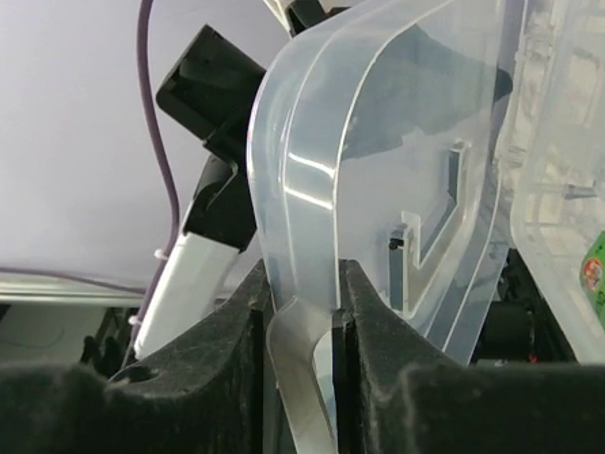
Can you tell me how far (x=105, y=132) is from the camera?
72.9 centimetres

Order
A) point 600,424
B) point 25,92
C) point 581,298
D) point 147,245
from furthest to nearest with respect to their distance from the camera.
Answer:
1. point 147,245
2. point 25,92
3. point 581,298
4. point 600,424

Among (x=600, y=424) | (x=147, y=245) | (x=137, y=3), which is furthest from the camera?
(x=147, y=245)

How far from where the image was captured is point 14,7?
2.115 feet

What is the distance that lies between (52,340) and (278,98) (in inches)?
100.00

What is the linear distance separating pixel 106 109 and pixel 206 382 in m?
0.710

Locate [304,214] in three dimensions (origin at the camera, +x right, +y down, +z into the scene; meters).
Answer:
(0.001, -0.003, 0.119)

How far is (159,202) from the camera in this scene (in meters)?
0.788

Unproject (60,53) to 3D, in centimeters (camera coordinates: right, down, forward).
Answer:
(-30.2, -21.7, 67.3)

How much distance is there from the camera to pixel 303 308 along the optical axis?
0.127m

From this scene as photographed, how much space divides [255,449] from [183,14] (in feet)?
2.067

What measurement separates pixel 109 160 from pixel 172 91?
41.1 cm

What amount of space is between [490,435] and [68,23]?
733 millimetres

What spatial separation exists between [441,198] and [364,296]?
0.189 meters

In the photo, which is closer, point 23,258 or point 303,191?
point 303,191

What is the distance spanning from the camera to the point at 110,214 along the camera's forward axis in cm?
80.6

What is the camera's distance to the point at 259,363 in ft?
0.319

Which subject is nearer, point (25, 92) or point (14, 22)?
point (14, 22)

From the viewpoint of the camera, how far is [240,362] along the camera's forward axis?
8.2 cm

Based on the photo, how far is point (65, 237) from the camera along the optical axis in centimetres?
83.5

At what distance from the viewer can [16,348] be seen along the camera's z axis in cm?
237.6

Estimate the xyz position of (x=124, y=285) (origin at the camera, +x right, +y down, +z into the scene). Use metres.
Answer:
(-0.285, 0.093, 0.879)
